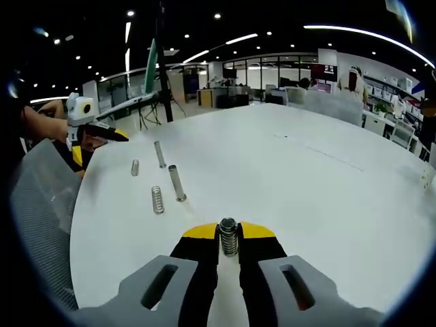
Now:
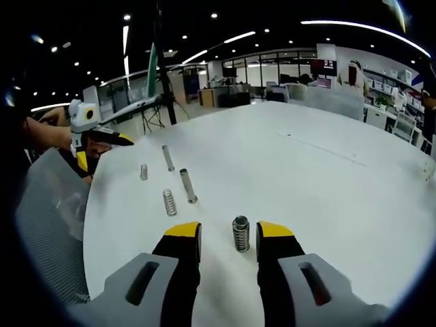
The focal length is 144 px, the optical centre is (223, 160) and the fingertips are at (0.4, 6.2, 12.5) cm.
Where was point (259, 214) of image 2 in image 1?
[247, 216]
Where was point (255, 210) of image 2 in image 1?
[246, 211]
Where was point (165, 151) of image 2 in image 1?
[157, 147]
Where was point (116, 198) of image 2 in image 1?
[106, 193]
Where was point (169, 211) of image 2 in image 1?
[157, 209]
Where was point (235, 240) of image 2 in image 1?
[222, 243]
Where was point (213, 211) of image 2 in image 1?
[202, 210]
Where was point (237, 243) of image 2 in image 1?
[224, 247]
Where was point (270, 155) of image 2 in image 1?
[266, 156]
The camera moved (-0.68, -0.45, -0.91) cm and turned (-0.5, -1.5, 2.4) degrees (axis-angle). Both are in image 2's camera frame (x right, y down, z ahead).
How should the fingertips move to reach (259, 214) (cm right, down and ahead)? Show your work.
Match in image 1: (247, 216)
Lens distortion: small
Without the rotation = (247, 216) rotated by (0.5, 1.5, -2.4) degrees = (253, 214)
Shift in x = 253 - 259 = -6 px, too small to triangulate
Depth by eye ~ 18.9 cm
Right of the camera ~ 5.0 cm
Down from the camera ~ 7.7 cm
From the fingertips = (right, down, depth) - fingertips = (5.0, 7.7, 18.9) - (0.4, 6.2, 12.5) = (4.6, 1.5, 6.4) cm
Between the fingers? no
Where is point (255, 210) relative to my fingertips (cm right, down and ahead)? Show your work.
Match in image 1: (246, 211)
Lens distortion: small
Without the rotation = (246, 211) rotated by (0.5, 1.5, -2.4) degrees = (252, 209)
Shift in x = 252 - 255 = -3 px, too small to triangulate
Depth by eye ~ 19.7 cm
Right of the camera ~ 4.6 cm
Down from the camera ~ 7.2 cm
From the fingertips = (right, down, depth) - fingertips = (4.6, 7.2, 19.7) - (0.4, 6.2, 12.5) = (4.2, 1.0, 7.2) cm
Between the fingers? no
